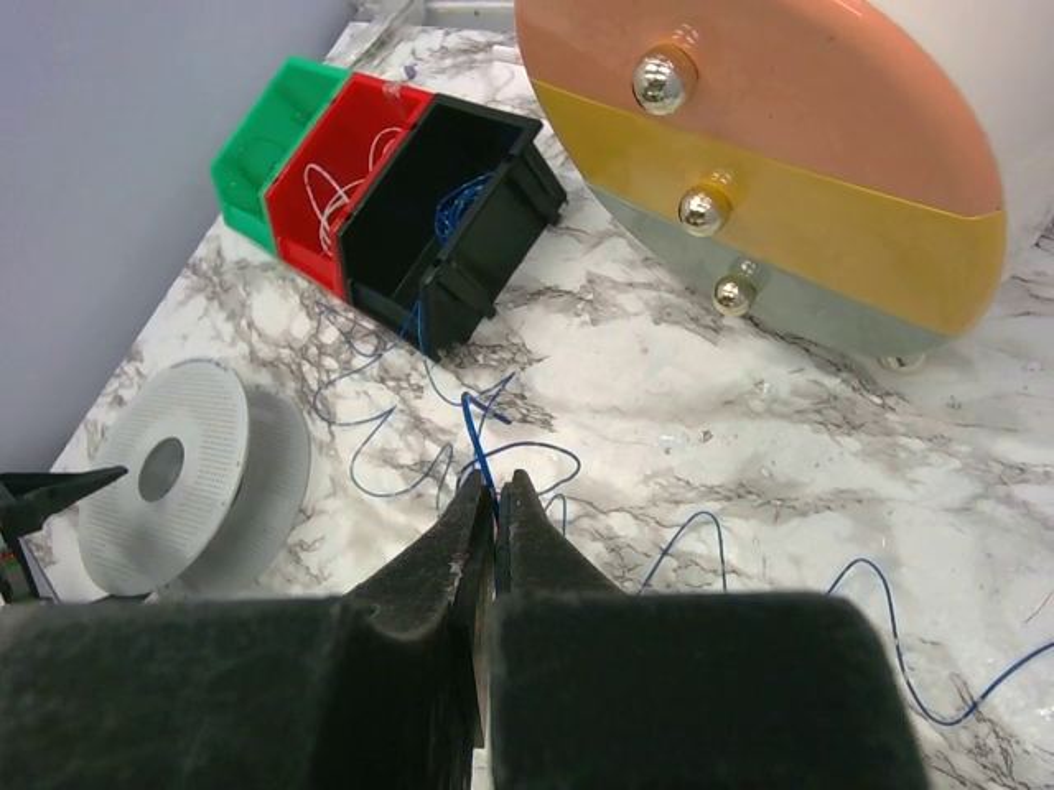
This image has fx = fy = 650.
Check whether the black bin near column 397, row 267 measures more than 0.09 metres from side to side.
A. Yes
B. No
A

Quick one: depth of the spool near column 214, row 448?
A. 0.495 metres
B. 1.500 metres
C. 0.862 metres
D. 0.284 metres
A

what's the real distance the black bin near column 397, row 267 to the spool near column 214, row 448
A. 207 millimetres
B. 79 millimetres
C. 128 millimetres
A

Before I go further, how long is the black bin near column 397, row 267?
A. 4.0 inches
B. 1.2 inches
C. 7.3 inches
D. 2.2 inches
C

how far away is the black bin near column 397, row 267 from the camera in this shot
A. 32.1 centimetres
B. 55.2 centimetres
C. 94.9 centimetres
B

